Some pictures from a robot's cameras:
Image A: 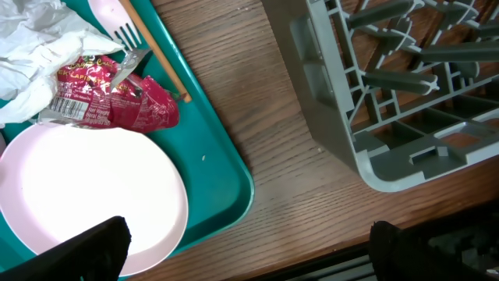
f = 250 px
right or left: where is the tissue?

left

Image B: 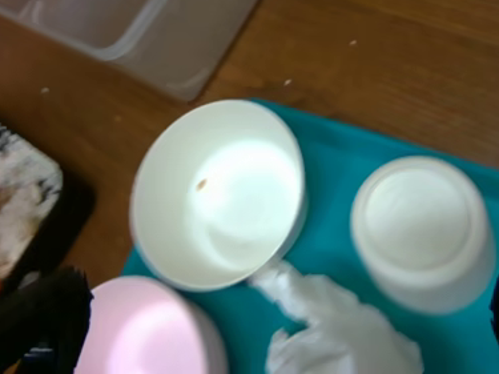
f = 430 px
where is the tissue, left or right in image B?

right

